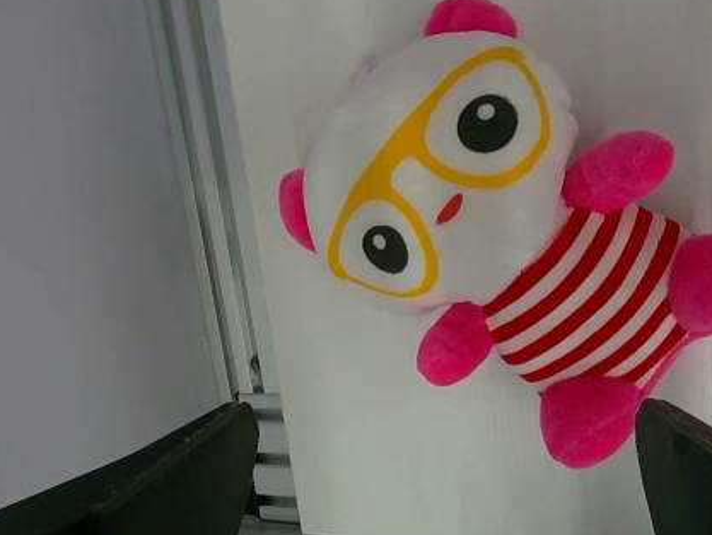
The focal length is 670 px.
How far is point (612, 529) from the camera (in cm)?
34.6
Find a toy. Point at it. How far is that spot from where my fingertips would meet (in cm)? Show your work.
Where the fingertips would meet: pixel (443, 418), depth ≈ 14.9 cm
Toy: pixel (436, 195), depth ≈ 24.0 cm
Ahead = object depth − fingertip depth = 24.0 − 14.9 = 9.1 cm
Right of the fingertips ≈ -0.2 cm
Down from the fingertips ≈ -6.8 cm
Distance = √(ahead² + right² + down²) = √(9.1² + (-0.2)² + (-6.8)²) = 11.4 cm
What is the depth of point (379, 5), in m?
0.312
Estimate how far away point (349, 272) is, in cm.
27.7
